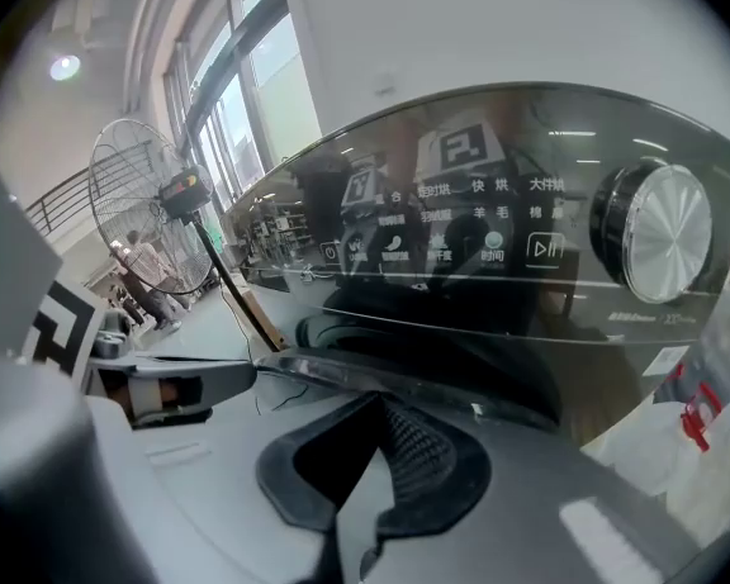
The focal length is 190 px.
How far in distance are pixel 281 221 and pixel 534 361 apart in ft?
0.811

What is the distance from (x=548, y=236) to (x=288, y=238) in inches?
7.99

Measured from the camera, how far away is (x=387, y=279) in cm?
14.2

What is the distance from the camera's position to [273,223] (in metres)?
0.185

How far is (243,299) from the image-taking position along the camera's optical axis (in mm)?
846

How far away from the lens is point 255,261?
10.40 inches

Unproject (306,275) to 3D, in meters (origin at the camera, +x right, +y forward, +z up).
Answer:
(-0.063, 0.200, 0.018)

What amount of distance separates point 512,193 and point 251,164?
232.8cm

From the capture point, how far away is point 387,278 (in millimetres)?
141

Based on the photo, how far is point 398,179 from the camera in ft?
0.317

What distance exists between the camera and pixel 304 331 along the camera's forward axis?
0.295 m

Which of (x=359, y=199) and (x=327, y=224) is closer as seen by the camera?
(x=359, y=199)

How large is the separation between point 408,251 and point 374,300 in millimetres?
59

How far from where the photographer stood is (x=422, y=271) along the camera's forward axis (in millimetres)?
121

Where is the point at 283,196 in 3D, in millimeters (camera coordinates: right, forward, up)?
(-72, 154, 83)

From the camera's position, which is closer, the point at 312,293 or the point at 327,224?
the point at 327,224

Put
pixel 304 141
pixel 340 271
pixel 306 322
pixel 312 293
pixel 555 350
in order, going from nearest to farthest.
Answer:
pixel 555 350
pixel 340 271
pixel 312 293
pixel 306 322
pixel 304 141

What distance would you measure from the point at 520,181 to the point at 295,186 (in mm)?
149

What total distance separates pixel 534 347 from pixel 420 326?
88 millimetres

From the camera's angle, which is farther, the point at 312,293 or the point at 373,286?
the point at 312,293

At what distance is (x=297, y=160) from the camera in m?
0.125

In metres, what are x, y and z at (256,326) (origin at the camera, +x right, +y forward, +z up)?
(-0.555, 0.910, -0.171)

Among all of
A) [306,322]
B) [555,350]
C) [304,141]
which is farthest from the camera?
[304,141]
